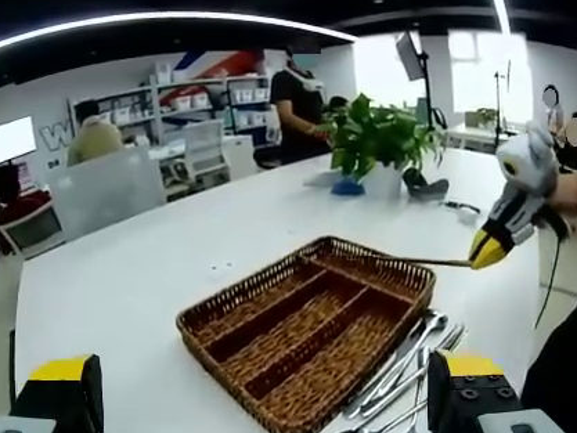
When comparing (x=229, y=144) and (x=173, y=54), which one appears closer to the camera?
(x=229, y=144)

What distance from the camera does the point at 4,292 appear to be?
1.602 meters

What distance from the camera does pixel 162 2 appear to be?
3029 millimetres

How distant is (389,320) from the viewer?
410 millimetres

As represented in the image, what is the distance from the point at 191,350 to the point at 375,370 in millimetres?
253

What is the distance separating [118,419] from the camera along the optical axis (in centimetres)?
24.9

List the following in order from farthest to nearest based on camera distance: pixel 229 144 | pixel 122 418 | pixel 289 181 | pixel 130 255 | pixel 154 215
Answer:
pixel 229 144 > pixel 289 181 > pixel 154 215 > pixel 130 255 > pixel 122 418

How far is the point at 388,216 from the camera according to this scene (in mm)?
794

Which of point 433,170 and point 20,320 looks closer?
point 20,320

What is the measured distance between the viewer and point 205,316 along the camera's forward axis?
16.67 inches

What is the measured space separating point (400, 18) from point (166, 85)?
4277 mm

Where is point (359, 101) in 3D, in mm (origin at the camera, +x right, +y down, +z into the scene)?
(229, -361, 857)

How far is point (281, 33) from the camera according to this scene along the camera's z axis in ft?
17.089

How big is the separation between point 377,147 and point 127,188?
94.5 centimetres

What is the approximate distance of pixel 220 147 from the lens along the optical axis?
9.386 feet

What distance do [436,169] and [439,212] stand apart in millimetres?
599

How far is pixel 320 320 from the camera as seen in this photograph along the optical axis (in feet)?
1.403

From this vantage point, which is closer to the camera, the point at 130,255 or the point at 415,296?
the point at 415,296

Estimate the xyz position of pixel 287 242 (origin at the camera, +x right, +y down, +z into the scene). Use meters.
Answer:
(-0.003, 0.062, 0.695)

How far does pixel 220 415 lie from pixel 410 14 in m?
5.391

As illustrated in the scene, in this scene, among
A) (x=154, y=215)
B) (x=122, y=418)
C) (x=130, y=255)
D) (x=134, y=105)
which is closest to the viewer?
(x=122, y=418)

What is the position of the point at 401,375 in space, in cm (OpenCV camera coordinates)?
(15.4, 20.1, 31.8)

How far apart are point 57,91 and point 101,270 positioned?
4486 mm
